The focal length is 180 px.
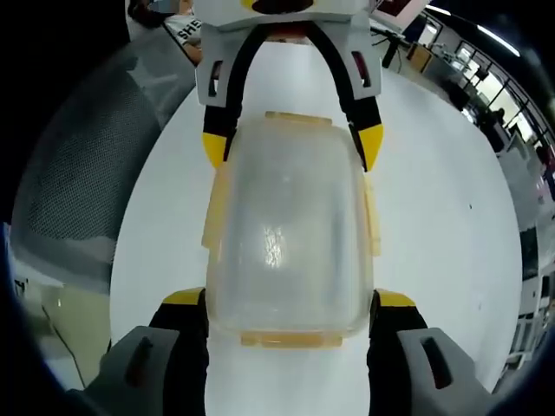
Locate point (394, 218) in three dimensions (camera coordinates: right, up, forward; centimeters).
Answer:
(14.1, -1.0, 20.6)

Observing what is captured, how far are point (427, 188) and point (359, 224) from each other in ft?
0.709

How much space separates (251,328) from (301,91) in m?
0.348

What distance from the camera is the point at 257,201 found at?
125mm

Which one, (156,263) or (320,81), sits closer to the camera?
(156,263)

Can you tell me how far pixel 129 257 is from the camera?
16.1 centimetres

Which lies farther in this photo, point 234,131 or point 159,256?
point 159,256

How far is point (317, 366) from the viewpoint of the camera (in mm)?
140

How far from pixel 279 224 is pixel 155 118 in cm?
30.9

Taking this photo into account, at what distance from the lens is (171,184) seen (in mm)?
199

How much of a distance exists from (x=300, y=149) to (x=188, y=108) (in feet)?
0.809

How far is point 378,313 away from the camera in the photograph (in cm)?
7.3

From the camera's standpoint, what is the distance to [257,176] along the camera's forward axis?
0.430ft

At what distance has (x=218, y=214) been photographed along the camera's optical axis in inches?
4.65

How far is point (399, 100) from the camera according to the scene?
324 millimetres

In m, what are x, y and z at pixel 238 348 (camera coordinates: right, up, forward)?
(-0.046, -0.139, 0.142)

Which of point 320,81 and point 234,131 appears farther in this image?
point 320,81
